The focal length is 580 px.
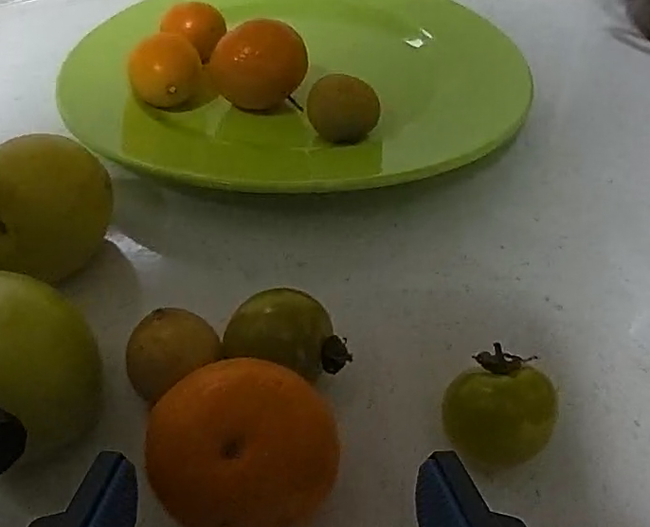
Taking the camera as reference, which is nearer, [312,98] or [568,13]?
[312,98]

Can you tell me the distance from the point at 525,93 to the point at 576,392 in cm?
13.7

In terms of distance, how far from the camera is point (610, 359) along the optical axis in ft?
0.552

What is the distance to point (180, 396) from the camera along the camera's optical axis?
0.118 metres

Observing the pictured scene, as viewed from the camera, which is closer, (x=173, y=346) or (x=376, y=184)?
(x=173, y=346)

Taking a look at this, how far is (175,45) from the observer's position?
0.234m

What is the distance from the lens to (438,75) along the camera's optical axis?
0.888 feet

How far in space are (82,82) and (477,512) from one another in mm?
241

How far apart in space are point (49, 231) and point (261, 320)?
2.75 inches

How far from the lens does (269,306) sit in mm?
149

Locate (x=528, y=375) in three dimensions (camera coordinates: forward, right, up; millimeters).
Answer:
(134, 50, -26)

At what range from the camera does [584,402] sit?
15.7 cm

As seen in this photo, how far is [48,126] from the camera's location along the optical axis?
0.252 metres

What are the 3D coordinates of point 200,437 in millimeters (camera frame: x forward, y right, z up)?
(111, -25, -35)

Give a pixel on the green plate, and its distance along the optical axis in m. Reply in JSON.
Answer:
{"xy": [459, 128], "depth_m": 0.224}

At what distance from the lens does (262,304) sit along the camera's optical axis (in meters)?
0.150

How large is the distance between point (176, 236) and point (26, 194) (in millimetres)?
58

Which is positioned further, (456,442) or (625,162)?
(625,162)
